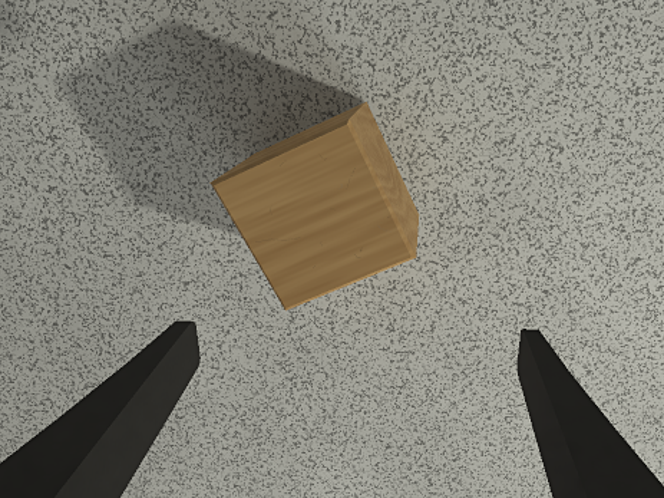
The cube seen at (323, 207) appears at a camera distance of eighteen centimetres.
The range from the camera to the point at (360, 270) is nineteen centimetres.
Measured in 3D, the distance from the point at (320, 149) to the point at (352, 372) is thirteen centimetres.
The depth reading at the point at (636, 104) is twenty centimetres.
